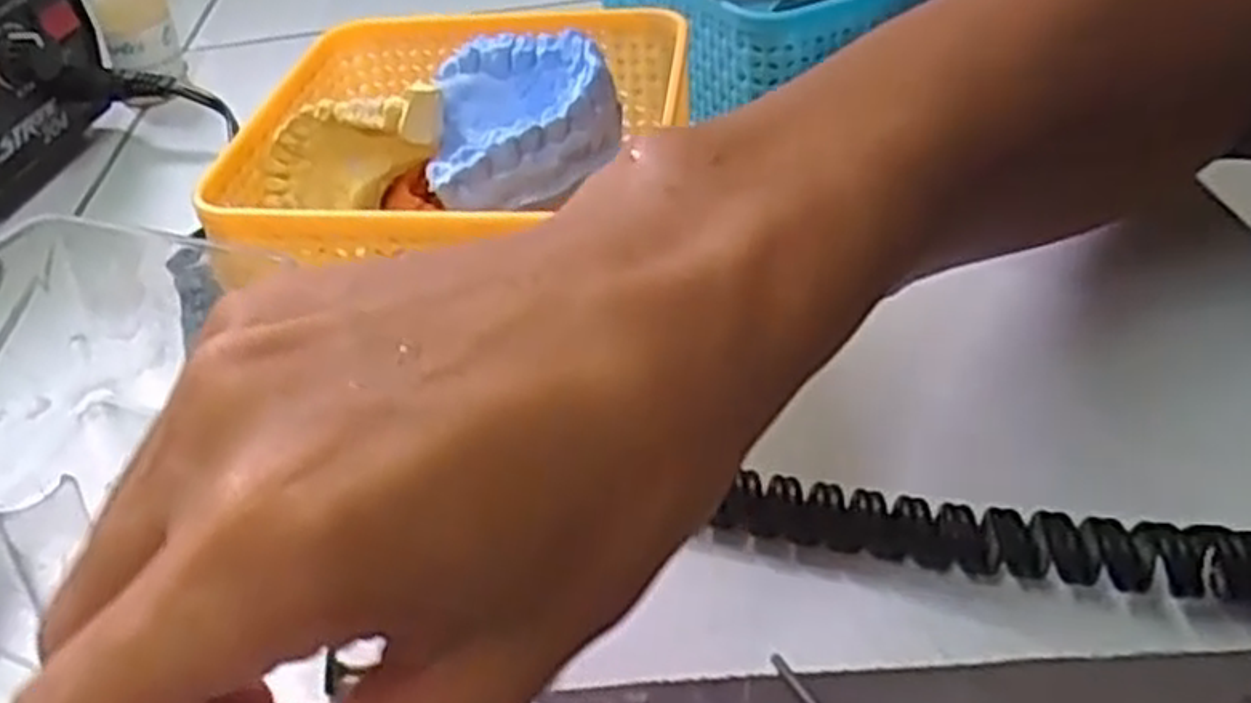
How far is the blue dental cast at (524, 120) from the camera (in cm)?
30.9
